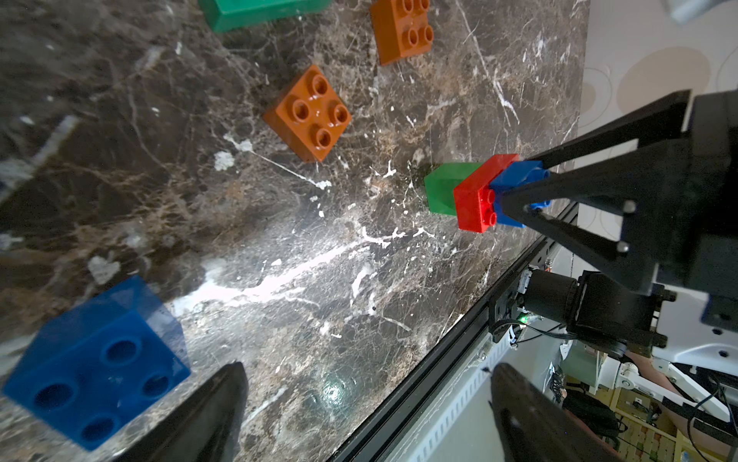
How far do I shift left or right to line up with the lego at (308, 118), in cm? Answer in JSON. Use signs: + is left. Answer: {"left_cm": 2.7}
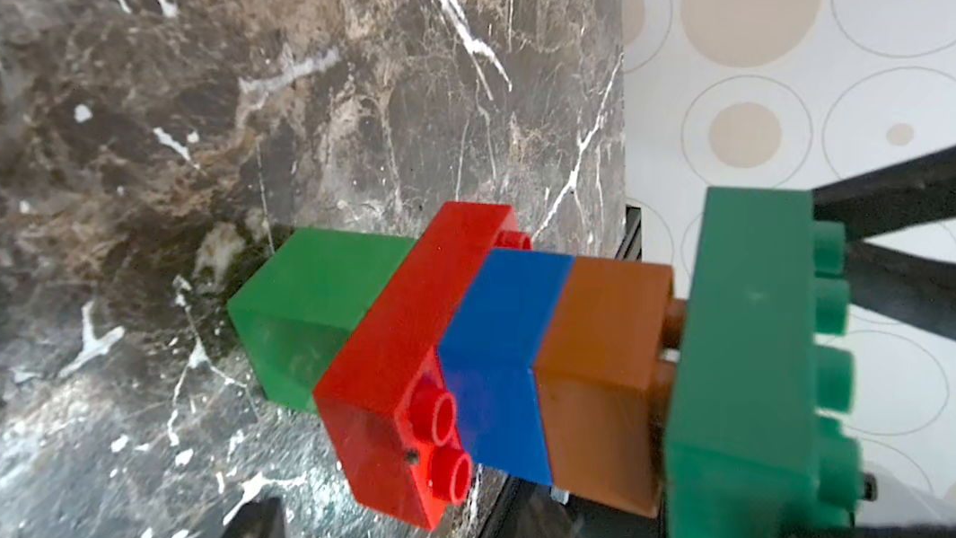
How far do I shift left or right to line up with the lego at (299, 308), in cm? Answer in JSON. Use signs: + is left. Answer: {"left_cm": 2.2}
